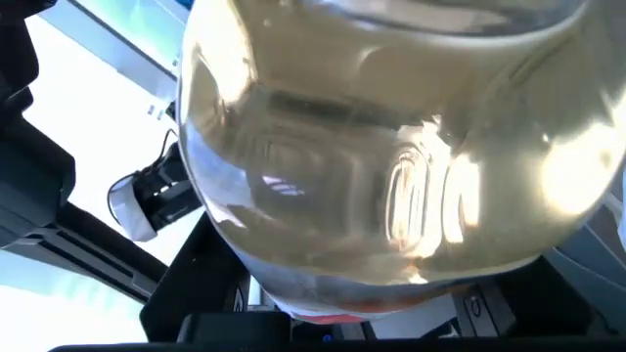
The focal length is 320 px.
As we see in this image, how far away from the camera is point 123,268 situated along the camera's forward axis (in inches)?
12.29

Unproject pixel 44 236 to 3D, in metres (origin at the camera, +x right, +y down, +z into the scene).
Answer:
(-0.224, 0.054, 0.265)

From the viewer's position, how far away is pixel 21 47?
218mm

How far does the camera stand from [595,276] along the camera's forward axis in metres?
0.962

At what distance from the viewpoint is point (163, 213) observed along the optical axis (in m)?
0.642

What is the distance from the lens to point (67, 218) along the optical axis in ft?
0.892

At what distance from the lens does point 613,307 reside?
896 mm

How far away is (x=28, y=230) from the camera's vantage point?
0.251m

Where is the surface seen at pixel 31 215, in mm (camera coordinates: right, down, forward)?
(-218, 34, 247)

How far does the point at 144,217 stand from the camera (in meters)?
0.630

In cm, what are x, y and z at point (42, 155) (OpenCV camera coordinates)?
(-20.3, -1.2, 23.8)

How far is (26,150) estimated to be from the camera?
23.2cm
